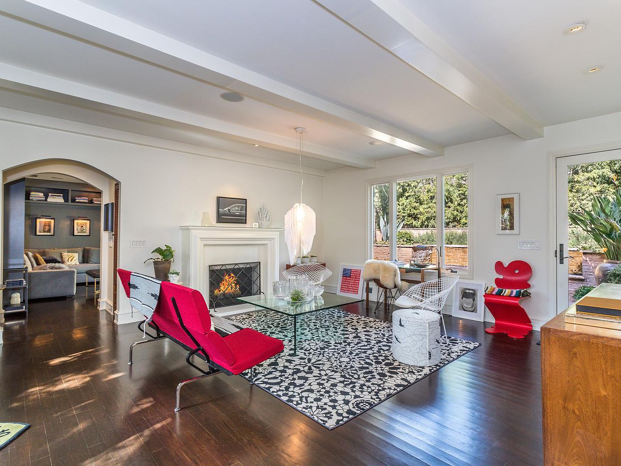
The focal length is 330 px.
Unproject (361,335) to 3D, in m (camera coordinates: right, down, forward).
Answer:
(0.67, 1.34, 4.36)

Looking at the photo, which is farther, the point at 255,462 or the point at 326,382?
the point at 326,382

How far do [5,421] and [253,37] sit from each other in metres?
3.36

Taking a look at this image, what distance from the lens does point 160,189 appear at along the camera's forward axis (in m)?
5.43

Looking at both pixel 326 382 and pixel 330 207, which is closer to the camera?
pixel 326 382

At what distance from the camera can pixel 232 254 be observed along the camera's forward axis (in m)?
6.18

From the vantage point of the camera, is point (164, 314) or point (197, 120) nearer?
point (164, 314)

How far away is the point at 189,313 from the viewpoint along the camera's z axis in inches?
98.8

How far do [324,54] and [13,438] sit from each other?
11.8 ft

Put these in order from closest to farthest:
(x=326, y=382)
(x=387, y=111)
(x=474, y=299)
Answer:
1. (x=326, y=382)
2. (x=387, y=111)
3. (x=474, y=299)

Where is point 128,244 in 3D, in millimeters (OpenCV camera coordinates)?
(-2750, 174, 5115)

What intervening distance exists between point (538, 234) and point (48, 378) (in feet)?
19.9

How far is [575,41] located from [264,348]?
3549mm

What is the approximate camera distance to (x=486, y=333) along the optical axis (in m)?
4.53

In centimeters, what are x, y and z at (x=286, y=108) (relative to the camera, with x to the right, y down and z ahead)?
(-26, -140, 375)

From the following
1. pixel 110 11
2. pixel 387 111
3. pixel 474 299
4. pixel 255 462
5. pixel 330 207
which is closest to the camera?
pixel 255 462

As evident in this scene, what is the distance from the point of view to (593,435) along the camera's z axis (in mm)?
1113

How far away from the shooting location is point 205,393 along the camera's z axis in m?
2.85

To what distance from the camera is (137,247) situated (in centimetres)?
519

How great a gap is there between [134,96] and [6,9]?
5.30ft

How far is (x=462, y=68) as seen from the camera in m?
2.93

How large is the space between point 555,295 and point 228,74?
16.4 feet

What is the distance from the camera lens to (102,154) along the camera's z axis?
16.1 ft
